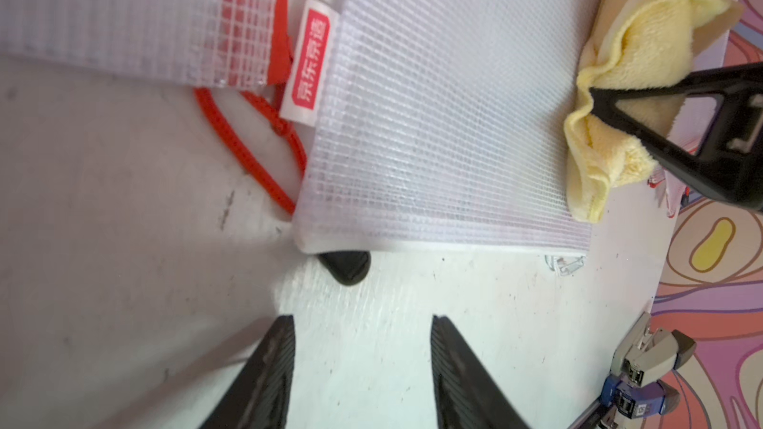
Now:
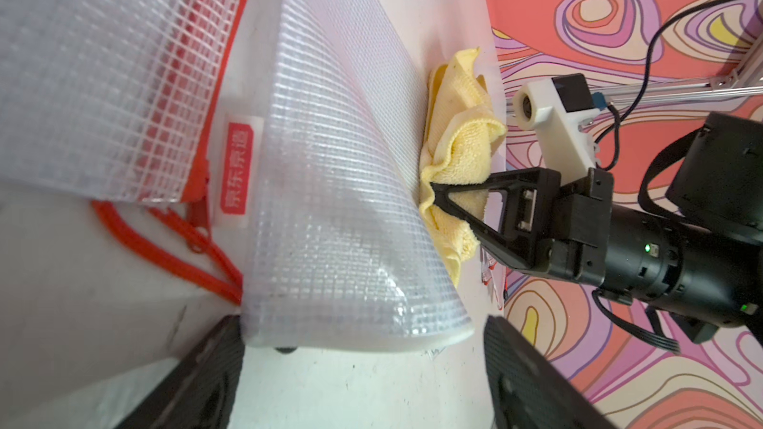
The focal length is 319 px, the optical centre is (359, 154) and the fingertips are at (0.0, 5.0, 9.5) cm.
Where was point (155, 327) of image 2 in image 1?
[203, 208]
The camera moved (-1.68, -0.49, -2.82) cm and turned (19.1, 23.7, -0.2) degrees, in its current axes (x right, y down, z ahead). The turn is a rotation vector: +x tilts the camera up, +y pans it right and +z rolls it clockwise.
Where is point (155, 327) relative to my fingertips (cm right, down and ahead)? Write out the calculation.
Same point in image 1: (203, 208)
Lens distortion: small
With the camera's turn undone = (203, 208) rotated by (-19.1, -23.7, 0.2) degrees = (-72, 383)
Shift in x = -72 − 155 = -227 px
Pixels from centre = -72 − 359 = -431 px
Depth = (focal length × move right − pixels from centre × move ahead) / shift = (319 × (-1.68) − (-431) × (-2.82)) / (-227) = (-535.92 − 1215.42) / (-227) = -1751.34 / (-227) = 7.7 cm
Right of the camera ≈ -5.0 cm
Down from the camera ≈ 3.9 cm
Offset = (right, down, depth) − fingertips = (-5.0, 3.9, 7.7) − (0.0, 5.0, 9.5) = (-5.0, -1.1, -1.8) cm
Between the fingers? no
